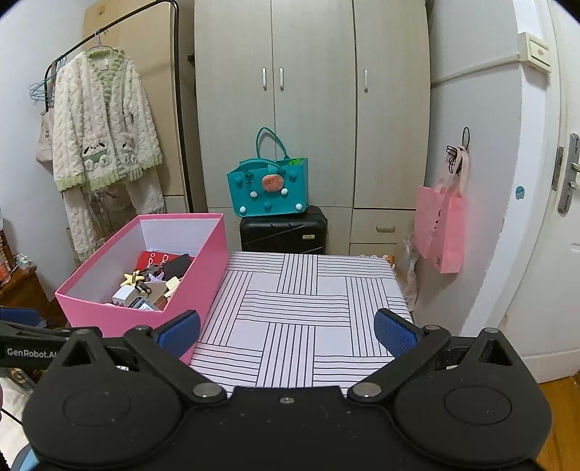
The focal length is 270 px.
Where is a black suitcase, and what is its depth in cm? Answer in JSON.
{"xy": [301, 233], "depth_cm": 108.1}
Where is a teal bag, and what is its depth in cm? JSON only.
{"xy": [264, 187], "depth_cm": 101.2}
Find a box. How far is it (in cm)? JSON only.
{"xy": [198, 234], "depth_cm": 53.9}
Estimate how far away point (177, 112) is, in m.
1.168
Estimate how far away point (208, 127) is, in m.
1.093
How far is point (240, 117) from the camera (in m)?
1.070
